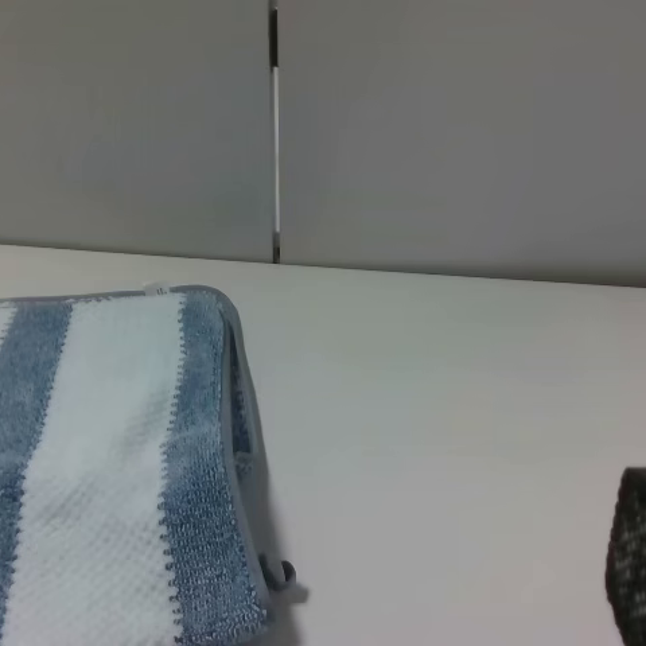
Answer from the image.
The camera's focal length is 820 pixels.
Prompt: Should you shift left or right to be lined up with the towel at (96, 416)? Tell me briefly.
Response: The towel at (96, 416) lies to the gripper's left.

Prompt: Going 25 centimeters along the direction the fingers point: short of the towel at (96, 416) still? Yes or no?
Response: Yes.

